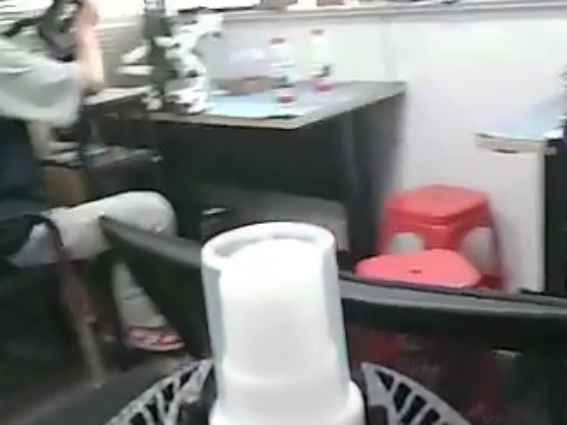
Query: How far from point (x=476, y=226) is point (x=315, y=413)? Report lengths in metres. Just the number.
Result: 2.12
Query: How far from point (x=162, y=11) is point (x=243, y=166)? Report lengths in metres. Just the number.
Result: 0.58
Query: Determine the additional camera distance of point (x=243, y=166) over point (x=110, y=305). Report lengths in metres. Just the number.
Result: 0.39
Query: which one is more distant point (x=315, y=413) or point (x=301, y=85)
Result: point (x=301, y=85)
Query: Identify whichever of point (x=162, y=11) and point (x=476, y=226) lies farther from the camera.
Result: point (x=162, y=11)
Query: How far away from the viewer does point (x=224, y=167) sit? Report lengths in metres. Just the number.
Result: 2.65
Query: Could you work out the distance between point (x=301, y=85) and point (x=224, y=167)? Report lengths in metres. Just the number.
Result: 0.39
